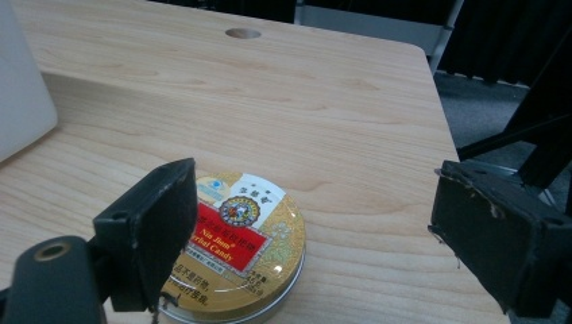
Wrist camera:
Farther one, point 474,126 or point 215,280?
Point 474,126.

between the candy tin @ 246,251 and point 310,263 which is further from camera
Point 310,263 is further away.

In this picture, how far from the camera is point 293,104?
It's about 261 mm away.

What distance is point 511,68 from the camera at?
That's 1545 mm.

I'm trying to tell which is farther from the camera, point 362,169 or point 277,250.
Point 362,169.

